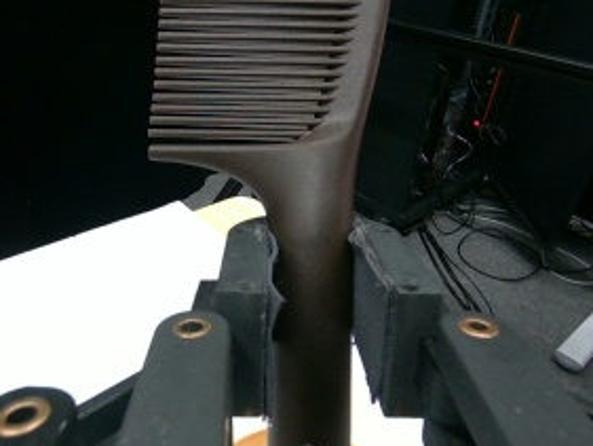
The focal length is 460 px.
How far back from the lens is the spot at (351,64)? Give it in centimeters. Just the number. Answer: 8
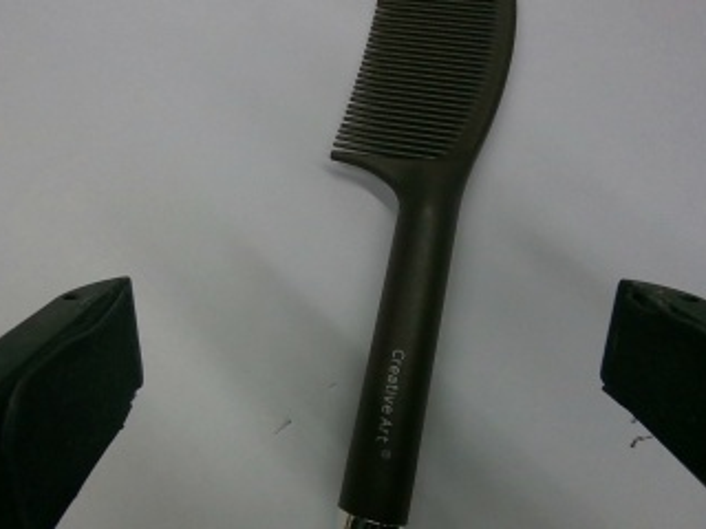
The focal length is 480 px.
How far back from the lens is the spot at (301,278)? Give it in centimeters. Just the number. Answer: 16
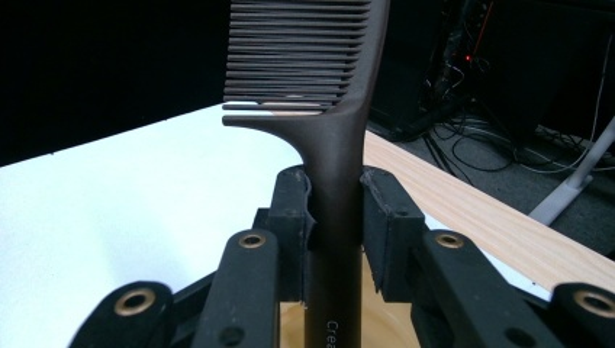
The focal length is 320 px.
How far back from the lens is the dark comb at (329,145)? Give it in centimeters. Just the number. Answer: 9
